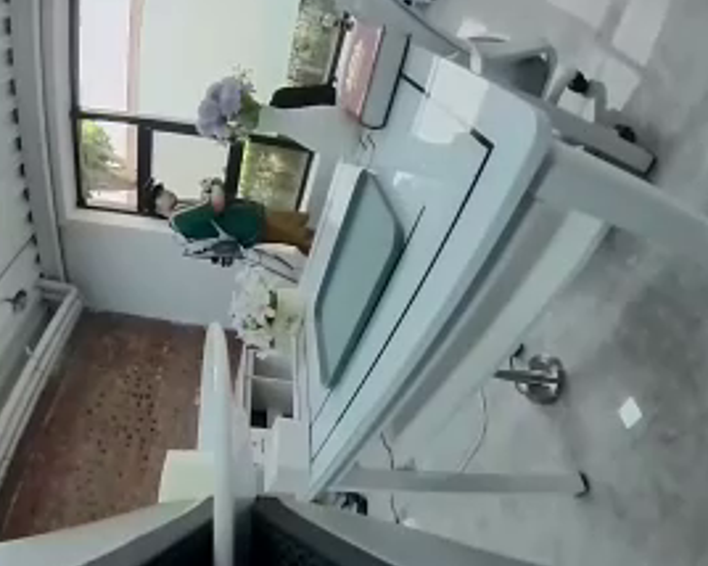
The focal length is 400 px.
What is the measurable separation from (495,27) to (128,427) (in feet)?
12.553

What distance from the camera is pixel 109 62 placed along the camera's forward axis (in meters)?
2.672

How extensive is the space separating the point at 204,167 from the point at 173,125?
18.94 inches

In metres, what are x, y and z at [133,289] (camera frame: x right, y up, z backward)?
(-2.292, -0.047, -3.750)

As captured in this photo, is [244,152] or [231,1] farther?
[244,152]

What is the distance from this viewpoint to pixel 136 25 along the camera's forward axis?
8.386ft

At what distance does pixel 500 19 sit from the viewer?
1760 millimetres

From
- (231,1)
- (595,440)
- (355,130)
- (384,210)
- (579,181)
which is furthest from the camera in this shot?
(231,1)

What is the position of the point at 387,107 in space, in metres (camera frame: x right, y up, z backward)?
(0.062, 0.292, -0.657)

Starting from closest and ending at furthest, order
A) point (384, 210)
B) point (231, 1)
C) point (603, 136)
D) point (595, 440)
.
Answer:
point (384, 210) < point (603, 136) < point (595, 440) < point (231, 1)

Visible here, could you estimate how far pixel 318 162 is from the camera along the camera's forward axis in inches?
129.32

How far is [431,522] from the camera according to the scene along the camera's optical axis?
1577 millimetres

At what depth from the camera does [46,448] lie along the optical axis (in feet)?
8.199

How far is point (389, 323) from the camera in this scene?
539mm

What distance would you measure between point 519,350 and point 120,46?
3.449 metres

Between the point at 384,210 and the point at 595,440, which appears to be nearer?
the point at 384,210

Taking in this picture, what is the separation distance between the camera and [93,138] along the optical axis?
3.039m

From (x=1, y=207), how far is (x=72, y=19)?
5.460ft

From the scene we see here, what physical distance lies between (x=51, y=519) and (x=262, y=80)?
389.0 centimetres

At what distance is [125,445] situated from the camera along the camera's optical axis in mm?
2843

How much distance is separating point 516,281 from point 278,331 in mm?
639

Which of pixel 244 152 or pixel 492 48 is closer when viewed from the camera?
pixel 492 48

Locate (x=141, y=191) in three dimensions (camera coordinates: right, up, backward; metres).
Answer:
(-1.998, 0.918, -3.429)
